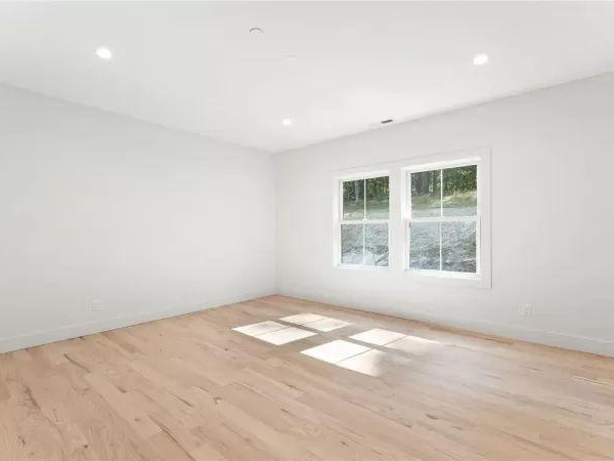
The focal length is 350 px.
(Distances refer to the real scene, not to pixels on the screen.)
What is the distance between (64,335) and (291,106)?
3.62 meters

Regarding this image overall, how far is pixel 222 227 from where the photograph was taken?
549 centimetres

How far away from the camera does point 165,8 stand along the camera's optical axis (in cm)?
226

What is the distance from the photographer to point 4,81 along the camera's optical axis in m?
3.33

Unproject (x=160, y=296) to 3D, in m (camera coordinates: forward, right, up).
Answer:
(4.67, -2.02, -0.90)

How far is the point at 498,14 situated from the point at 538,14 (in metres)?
0.27

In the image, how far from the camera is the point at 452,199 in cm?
438

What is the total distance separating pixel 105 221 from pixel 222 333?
1970mm

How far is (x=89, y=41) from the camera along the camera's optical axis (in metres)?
2.63

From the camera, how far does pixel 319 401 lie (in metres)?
2.41

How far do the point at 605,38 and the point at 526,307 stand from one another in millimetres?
2502

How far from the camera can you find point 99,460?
1.74 metres

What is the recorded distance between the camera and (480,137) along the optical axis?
406 centimetres

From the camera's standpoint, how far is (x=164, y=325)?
436 cm

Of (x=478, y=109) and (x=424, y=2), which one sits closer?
(x=424, y=2)

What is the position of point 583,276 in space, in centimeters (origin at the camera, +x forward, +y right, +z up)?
(342, 267, -44)

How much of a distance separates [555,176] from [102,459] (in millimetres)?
4360

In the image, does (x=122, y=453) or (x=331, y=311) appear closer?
(x=122, y=453)

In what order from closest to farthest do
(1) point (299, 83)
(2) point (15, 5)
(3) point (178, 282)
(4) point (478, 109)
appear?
1. (2) point (15, 5)
2. (1) point (299, 83)
3. (4) point (478, 109)
4. (3) point (178, 282)

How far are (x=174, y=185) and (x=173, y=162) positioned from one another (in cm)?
33

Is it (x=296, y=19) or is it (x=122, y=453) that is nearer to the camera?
(x=122, y=453)

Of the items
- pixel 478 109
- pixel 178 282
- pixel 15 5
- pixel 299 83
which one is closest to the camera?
pixel 15 5

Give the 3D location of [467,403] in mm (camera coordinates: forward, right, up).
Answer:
(2386, 1085, -1173)
